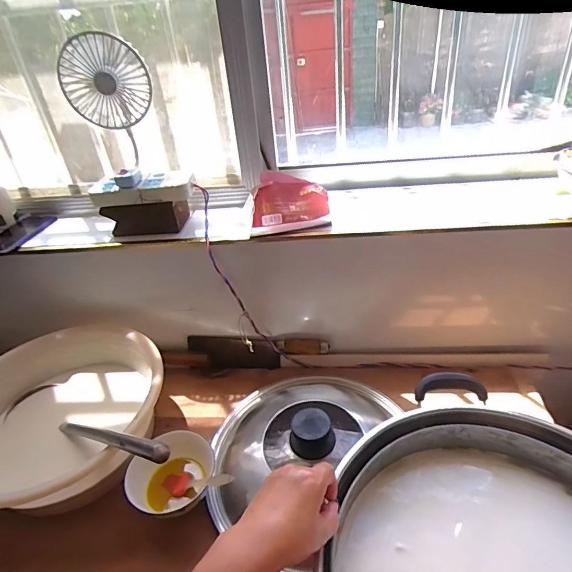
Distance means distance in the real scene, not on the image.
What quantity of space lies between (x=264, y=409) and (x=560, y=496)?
0.45 m

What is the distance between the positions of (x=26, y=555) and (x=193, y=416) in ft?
1.03

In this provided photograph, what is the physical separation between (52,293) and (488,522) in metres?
1.03

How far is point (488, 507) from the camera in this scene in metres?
0.46

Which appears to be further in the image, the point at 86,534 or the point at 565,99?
the point at 565,99

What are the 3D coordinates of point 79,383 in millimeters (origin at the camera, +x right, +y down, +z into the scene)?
(-412, 195, 823)

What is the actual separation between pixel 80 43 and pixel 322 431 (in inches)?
28.85

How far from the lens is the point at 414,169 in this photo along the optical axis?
0.90 meters

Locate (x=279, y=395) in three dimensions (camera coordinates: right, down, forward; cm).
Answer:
(-1.2, 20.3, 76.3)

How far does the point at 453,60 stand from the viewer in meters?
0.85

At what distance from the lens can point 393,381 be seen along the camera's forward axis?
0.82 m

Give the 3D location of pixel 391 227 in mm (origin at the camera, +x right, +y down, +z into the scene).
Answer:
(195, -107, 761)

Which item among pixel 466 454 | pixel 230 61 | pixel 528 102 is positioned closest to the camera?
pixel 466 454

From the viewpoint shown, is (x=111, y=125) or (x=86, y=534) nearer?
(x=86, y=534)

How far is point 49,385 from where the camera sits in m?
0.83

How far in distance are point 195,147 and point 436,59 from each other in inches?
21.00

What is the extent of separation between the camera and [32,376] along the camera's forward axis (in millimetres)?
824

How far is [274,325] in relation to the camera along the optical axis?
0.85 meters

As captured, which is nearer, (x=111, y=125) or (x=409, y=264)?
(x=111, y=125)

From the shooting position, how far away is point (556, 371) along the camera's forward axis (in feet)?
2.62

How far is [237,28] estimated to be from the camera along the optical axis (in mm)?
693

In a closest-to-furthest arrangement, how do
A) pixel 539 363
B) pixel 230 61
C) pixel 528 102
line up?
pixel 230 61 < pixel 539 363 < pixel 528 102

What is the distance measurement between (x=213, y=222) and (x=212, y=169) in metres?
0.17
